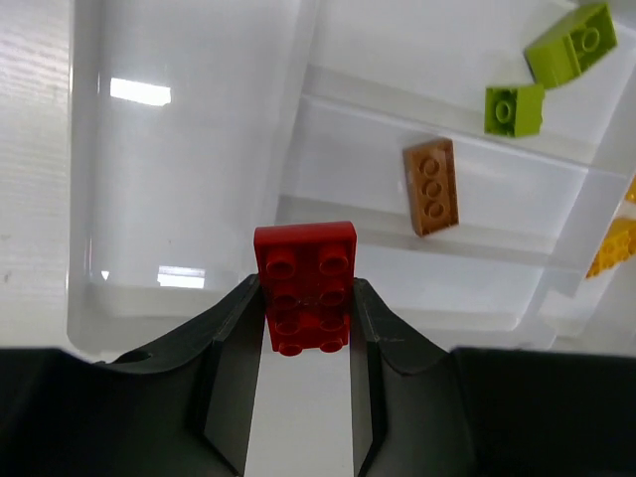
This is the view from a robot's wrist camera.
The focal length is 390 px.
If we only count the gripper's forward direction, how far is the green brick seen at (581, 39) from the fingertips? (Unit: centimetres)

17.9 cm

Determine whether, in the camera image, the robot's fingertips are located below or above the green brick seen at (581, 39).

below

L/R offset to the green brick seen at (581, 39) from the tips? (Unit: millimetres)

175 mm right

